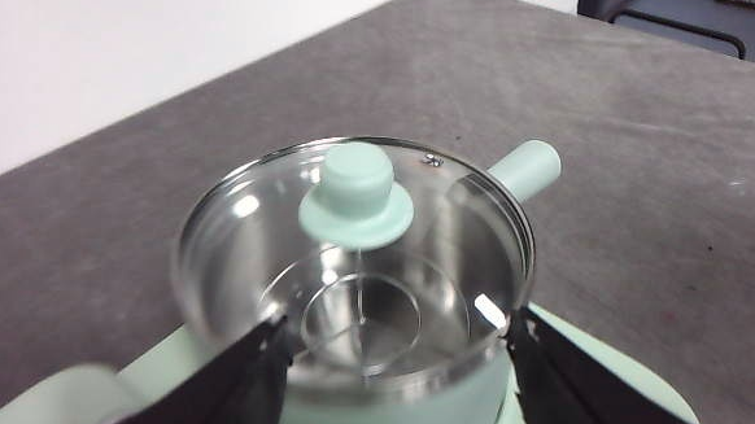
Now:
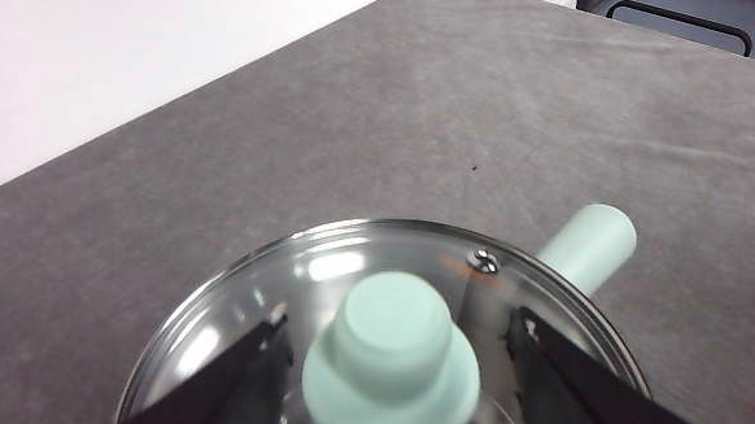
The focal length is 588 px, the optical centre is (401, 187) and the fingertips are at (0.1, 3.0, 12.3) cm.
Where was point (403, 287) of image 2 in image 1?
[364, 149]
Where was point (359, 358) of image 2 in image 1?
[333, 184]
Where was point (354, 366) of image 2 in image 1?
[331, 192]
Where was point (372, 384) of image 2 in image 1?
[342, 203]
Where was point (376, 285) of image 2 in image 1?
[347, 147]
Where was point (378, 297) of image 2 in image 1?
[347, 153]
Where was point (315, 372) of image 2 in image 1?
[308, 208]
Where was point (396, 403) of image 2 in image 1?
[357, 219]
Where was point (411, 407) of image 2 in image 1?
[367, 221]
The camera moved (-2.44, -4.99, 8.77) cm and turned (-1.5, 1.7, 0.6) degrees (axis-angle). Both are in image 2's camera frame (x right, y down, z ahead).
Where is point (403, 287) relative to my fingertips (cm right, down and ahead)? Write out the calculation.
Match in image 1: (364, 149)
Lens distortion: small
Without the rotation = (364, 149) rotated by (1.5, -1.7, -0.6) degrees = (346, 134)
Disparity in y = 134 - 287 = -153 px
Pixels from centre = 134 - 187 = -53 px
Depth = (focal length · move down - pixels from centre · move ahead) / disparity = (588 · (-4.99) - (-53) · 8.77) / (-153) = (-2934.12 - (-464.81)) / (-153) = -2469.31 / (-153) = 16.1 cm
Right of the camera = (x - centre x) · depth / focal length = (403 - 401) · 16.1 / 588 = 0.1 cm
Down from the camera = (y - centre y) · depth / focal length = (287 - 187) · 16.1 / 588 = 2.7 cm
From the fingertips = (right, down, depth) - fingertips = (0.1, 2.7, 16.1) - (0.1, 3.0, 12.3) = (0.0, -0.3, 3.8) cm
Would closing now pinch that exact spot? no
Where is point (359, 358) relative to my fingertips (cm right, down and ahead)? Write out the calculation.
Match in image 1: (333, 184)
Lens distortion: small
Without the rotation = (333, 184) rotated by (1.5, -1.7, -0.6) degrees = (315, 169)
Disparity in y = 169 - 358 = -189 px
Pixels from centre = 169 - 187 = -18 px
Depth = (focal length · move down - pixels from centre · move ahead) / disparity = (588 · (-4.99) - (-18) · 8.77) / (-189) = (-2934.12 - (-157.86)) / (-189) = -2776.26 / (-189) = 14.7 cm
Right of the camera = (x - centre x) · depth / focal length = (359 - 401) · 14.7 / 588 = -1.1 cm
Down from the camera = (y - centre y) · depth / focal length = (358 - 187) · 14.7 / 588 = 4.3 cm
From the fingertips = (right, down, depth) - fingertips = (-1.1, 4.3, 14.7) - (0.1, 3.0, 12.3) = (-1.2, 1.3, 2.4) cm
Would closing now pinch that exact spot? no
